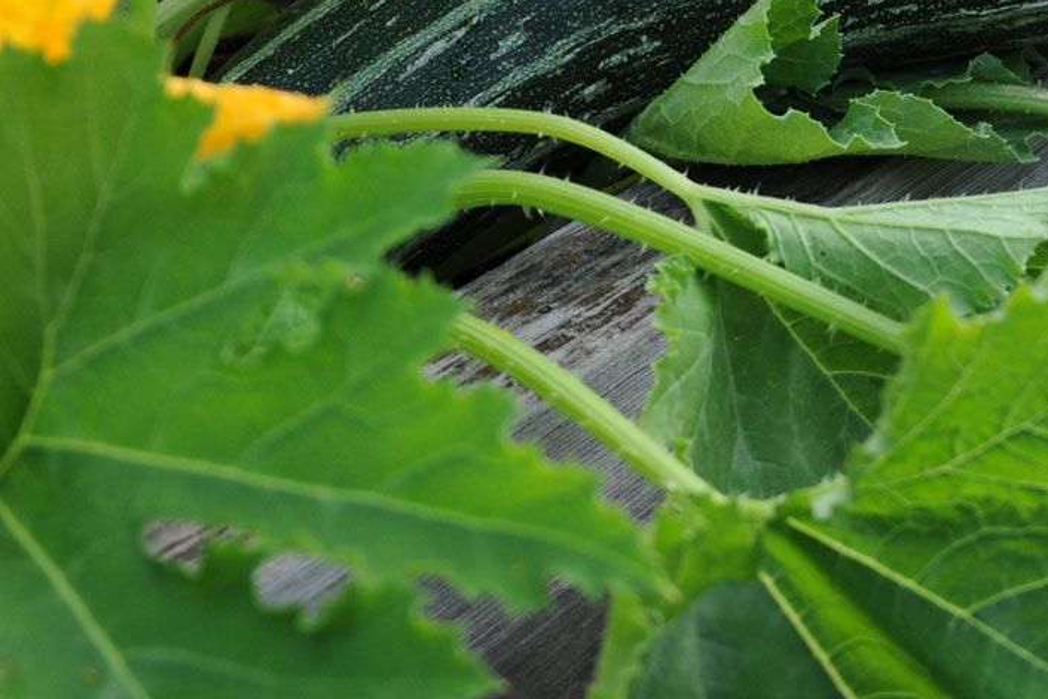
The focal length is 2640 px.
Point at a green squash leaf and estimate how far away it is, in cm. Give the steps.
Position in the image: (800, 66)
Opposite edges: (657, 95), (1035, 128)
Span in pixels = sqrt((1035 - 657)^2 + (128 - 95)^2) = 379 px
Actual span ≈ 11.9 cm
Distance from the camera = focal length * actual span / span in pixels = 2640 * 11.9 / 379 = 82.9 cm
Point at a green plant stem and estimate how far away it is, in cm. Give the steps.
Position in the image: (683, 247)
Opposite edges: (477, 176), (901, 332)
Span in pixels = sqrt((901 - 477)^2 + (332 - 176)^2) = 452 px
Actual span ≈ 12.4 cm
Distance from the camera = focal length * actual span / span in pixels = 2640 * 12.4 / 452 = 72.4 cm
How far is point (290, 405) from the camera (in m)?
0.586
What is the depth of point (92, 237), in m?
0.596
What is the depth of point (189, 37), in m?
0.909
